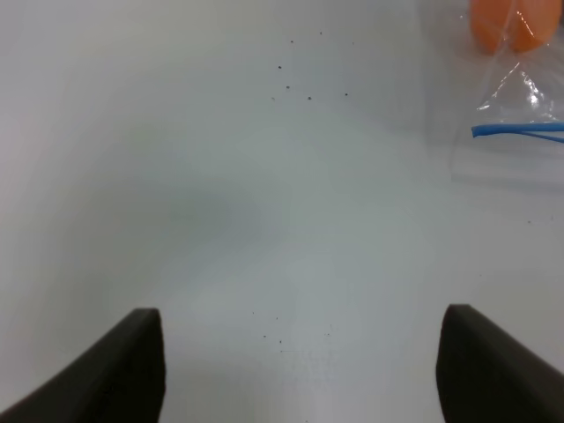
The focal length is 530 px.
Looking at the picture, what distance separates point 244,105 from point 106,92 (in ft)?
0.40

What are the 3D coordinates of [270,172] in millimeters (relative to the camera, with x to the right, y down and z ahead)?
(-14, -35, 432)

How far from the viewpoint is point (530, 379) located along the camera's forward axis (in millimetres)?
88

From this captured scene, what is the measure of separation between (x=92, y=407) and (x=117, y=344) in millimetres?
18

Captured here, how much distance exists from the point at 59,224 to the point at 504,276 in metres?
0.33

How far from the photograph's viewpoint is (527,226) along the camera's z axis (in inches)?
16.41

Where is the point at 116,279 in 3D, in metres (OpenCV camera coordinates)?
(-0.120, 0.046, 0.380)

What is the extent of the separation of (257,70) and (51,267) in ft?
0.80

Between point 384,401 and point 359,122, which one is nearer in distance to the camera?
point 384,401

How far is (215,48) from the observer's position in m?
0.50

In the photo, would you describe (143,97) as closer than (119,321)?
No

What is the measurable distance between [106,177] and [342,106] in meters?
0.21

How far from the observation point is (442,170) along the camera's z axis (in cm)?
44.0

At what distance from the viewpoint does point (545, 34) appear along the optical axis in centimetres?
49.8

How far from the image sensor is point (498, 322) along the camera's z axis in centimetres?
37.6

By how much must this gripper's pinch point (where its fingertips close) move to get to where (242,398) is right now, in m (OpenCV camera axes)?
(-0.031, 0.087, 0.219)

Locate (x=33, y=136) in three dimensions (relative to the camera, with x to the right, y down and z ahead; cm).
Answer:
(-20.7, -6.4, 44.1)

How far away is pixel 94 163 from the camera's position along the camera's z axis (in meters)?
0.43

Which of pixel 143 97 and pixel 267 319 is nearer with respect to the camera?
pixel 267 319

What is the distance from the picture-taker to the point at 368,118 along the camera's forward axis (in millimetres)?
465

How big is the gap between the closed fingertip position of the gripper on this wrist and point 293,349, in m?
0.24

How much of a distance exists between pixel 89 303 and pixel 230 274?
0.10 meters

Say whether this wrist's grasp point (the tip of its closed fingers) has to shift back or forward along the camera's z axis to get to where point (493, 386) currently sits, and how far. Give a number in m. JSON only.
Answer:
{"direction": "back", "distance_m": 0.028}

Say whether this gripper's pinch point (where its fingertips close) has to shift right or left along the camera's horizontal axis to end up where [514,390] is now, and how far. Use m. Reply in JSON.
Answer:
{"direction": "right", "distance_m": 0.034}

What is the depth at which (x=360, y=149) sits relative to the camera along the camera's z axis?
447mm
